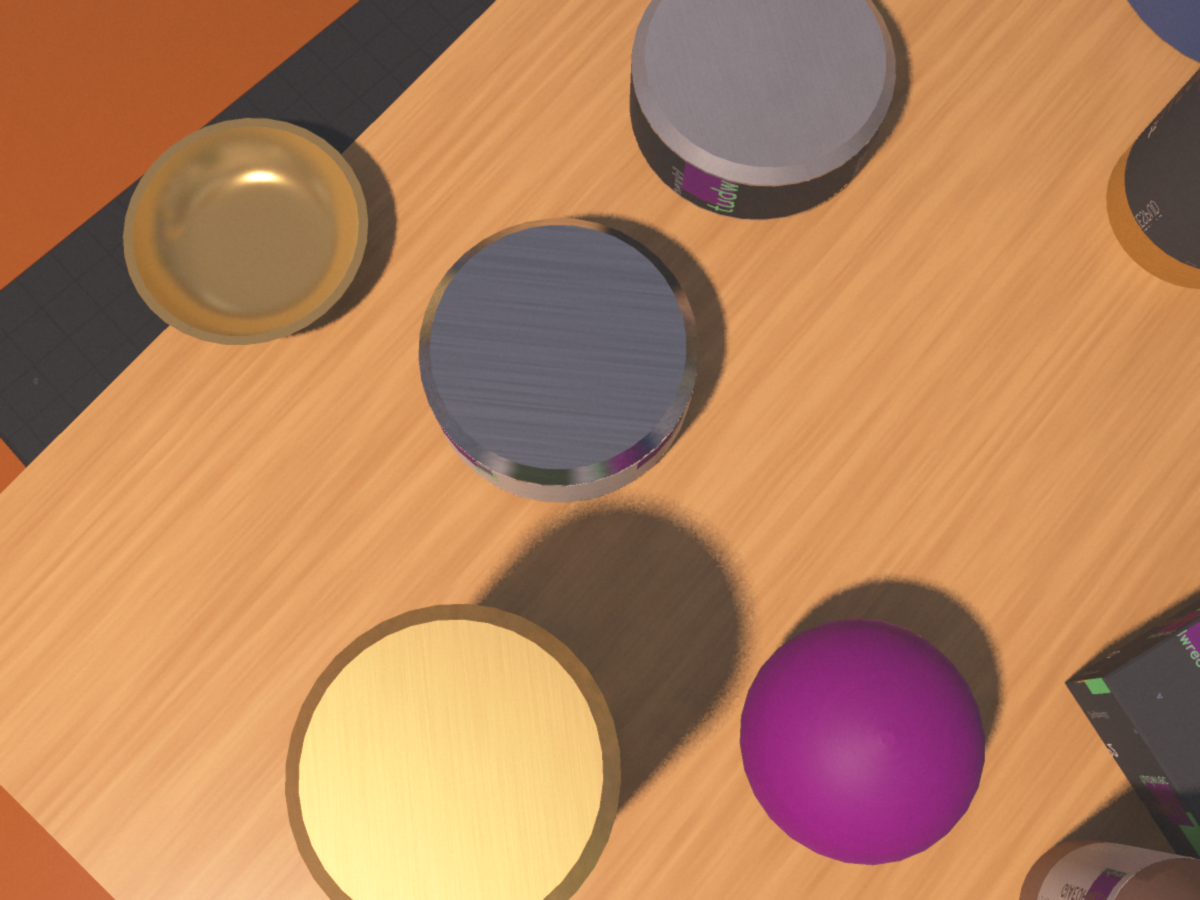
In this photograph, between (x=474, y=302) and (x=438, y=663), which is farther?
(x=474, y=302)

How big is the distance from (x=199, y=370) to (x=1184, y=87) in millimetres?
320

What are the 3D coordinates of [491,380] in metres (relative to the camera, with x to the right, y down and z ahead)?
(-0.032, -0.021, 0.364)

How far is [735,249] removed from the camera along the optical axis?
0.412m

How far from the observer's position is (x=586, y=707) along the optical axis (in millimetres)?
269

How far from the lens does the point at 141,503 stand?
0.391 meters

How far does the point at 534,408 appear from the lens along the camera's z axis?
14.27 inches

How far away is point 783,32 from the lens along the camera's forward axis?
1.285 ft

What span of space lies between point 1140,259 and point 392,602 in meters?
0.270

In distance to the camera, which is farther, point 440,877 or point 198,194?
point 198,194

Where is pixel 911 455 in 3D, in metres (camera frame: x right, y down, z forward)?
(0.101, 0.002, 0.396)

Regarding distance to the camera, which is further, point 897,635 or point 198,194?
point 198,194

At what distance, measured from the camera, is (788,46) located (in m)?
0.391

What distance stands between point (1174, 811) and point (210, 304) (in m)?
0.333

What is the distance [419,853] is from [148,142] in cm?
108.7

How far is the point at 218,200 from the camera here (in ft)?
1.348

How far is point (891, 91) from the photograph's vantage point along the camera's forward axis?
1.282 ft
